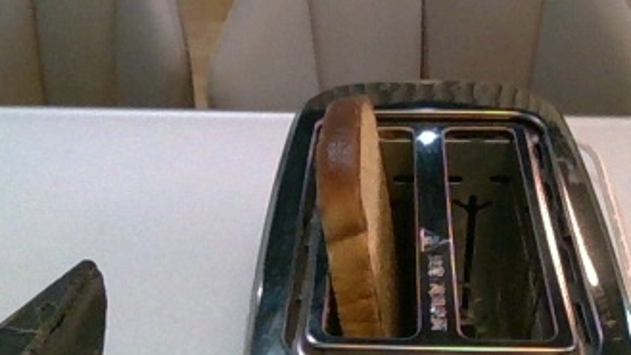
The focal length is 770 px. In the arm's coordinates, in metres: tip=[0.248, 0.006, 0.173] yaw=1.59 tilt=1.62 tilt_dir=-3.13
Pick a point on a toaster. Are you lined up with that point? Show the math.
Toaster: pixel (440, 294)
Where the gripper would land, going straight down: below the image
Error right in the image ≈ 0.023 m
Error up in the image ≈ 0.165 m
Image right, in the arm's axes = (cos(yaw), sin(yaw)) = (cos(1.59), sin(1.59)) = (-0.019, 1.000)
Image up, in the arm's axes = (-sin(yaw), cos(yaw)) = (-1.000, -0.019)
Move = error right × image right + error up × image up = 0.023 × (-0.019, 1.000) + 0.165 × (-1.000, -0.019) = (-0.165, 0.020) m
Target = tip + move = (0.248, 0.006) + (-0.165, 0.020) = (0.083, 0.026) m
Distance to move = √((-0.165)² + 0.020²) = 0.166 m
Lined up (within 0.02 m)? 0.166 ≥ 0.02, so no
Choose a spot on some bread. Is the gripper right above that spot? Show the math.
Bread: pixel (355, 219)
Where the gripper would land, going straight down: below the image
Error right in the image ≈ -0.011 m
Error up in the image ≈ 0.181 m
Image right, in the arm's axes = (cos(yaw), sin(yaw)) = (cos(1.59), sin(1.59)) = (-0.019, 1.000)
Image up, in the arm's axes = (-sin(yaw), cos(yaw)) = (-1.000, -0.019)
Move = error right × image right + error up × image up = -0.011 × (-0.019, 1.000) + 0.181 × (-1.000, -0.019) = (-0.181, -0.014) m
Target = tip + move = (0.248, 0.006) + (-0.181, -0.014) = (0.067, -0.008) m
Distance to move = √((-0.181)² + (-0.014)²) = 0.182 m
Lined up (within 0.02 m)? 0.182 ≥ 0.02, so no
